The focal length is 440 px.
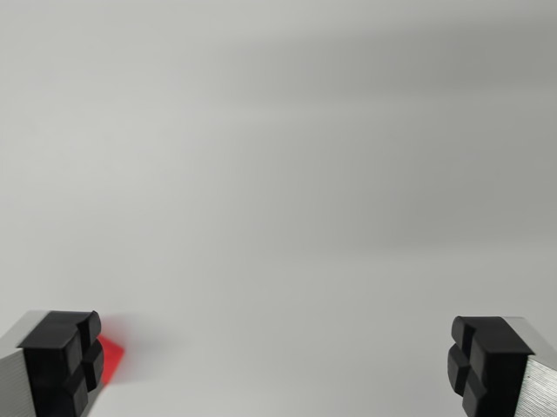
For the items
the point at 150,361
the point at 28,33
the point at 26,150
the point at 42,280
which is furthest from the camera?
the point at 150,361

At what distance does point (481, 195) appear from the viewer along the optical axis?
1.381 ft

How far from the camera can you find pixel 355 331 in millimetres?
456

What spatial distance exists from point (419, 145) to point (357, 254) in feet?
0.390

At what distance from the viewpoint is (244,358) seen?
459 millimetres

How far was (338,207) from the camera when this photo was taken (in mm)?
418

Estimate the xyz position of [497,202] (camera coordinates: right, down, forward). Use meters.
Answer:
(0.202, -0.007, 0.424)

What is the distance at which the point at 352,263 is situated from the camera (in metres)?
0.435

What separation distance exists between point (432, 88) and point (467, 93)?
33 mm

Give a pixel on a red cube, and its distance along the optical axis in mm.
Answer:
(112,360), 430 mm

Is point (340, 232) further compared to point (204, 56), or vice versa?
point (340, 232)

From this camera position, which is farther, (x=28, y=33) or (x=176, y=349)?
(x=176, y=349)

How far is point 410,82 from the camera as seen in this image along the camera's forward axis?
38.9 centimetres

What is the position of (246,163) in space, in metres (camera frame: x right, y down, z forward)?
(-0.035, -0.042, 0.403)

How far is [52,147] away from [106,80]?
0.256ft

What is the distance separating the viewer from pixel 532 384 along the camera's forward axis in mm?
88

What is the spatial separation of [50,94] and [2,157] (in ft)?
0.243

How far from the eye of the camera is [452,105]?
396mm
